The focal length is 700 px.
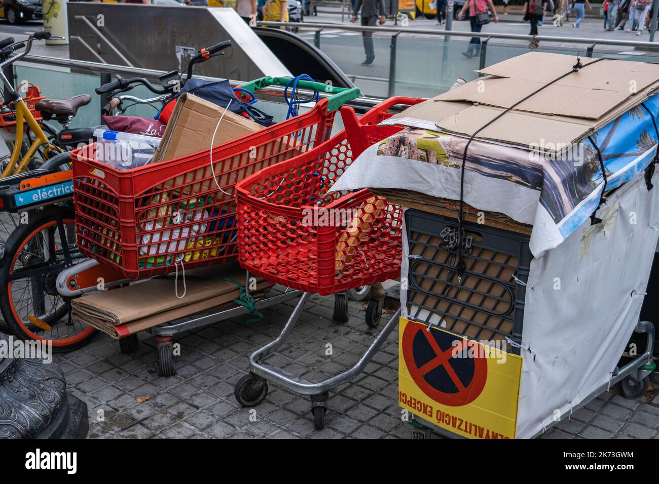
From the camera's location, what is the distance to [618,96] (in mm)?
2801

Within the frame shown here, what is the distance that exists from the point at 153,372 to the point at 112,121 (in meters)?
1.59

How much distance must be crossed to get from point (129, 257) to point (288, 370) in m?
1.12

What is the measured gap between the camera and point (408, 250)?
2957mm

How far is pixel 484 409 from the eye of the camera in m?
2.83

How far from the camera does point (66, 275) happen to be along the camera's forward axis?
4102 millimetres

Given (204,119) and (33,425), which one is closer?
(33,425)

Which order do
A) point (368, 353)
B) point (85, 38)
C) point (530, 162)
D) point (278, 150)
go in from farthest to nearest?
point (85, 38), point (278, 150), point (368, 353), point (530, 162)

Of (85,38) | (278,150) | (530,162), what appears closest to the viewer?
(530,162)

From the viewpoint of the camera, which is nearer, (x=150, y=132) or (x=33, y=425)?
(x=33, y=425)

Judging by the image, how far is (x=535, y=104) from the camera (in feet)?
9.32

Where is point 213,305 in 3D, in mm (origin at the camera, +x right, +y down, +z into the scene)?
(-693, 378, 4191)

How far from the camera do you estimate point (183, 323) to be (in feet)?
13.2

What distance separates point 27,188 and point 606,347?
3226 millimetres

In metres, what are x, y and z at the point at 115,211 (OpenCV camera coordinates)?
(-1.18, -0.17, 3.87)

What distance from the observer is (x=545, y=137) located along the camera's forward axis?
99.8 inches

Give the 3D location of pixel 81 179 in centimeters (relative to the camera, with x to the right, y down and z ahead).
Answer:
(-142, -36, 402)

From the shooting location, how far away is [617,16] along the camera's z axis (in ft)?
80.5

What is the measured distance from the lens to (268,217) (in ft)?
11.7

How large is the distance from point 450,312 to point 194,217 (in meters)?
1.69

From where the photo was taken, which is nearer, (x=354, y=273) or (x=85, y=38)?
(x=354, y=273)

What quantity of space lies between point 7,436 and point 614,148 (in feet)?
8.28

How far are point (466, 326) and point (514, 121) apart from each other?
84 cm
